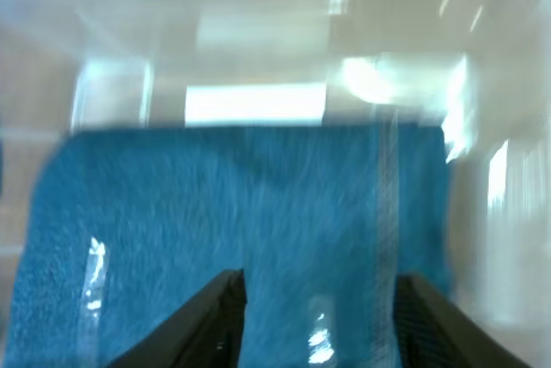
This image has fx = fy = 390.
[INFO] the blue fabric near [207, 200] depth value: 244 millimeters
[INFO] forward TCP travel left to the container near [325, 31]: 220 millimeters
[INFO] shift to point the fingers at the container: 4 millimeters to the right / 33 millimeters up
[INFO] lateral gap from the jaws to the blue fabric near [207, 200]: 70 millimeters to the left
